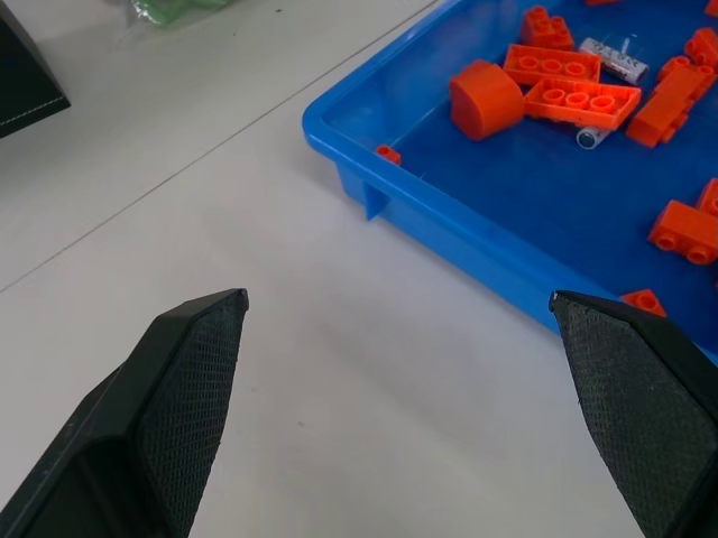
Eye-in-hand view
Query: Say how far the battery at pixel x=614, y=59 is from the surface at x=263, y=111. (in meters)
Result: 0.239m
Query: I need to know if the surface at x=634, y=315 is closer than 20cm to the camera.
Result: yes
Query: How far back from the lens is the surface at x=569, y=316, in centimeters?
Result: 9.5cm
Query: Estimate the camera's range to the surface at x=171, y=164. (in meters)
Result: 0.302m
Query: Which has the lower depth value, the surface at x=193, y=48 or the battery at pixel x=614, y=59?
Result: the battery at pixel x=614, y=59
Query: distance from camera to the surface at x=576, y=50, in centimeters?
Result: 30.9cm
